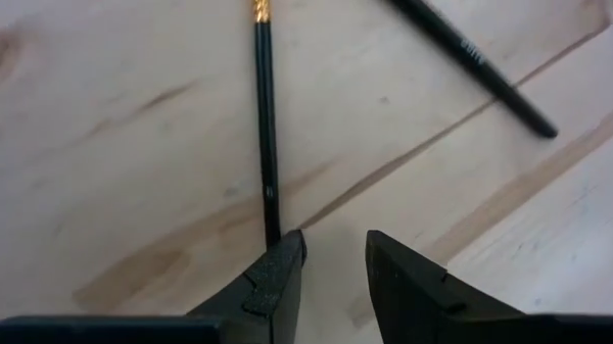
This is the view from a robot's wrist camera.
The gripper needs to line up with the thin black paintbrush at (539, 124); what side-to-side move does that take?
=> 6.8 cm to the right
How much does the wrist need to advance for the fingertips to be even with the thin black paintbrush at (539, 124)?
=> 1.2 cm
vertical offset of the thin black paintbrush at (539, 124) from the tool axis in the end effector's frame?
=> 3.8 cm up
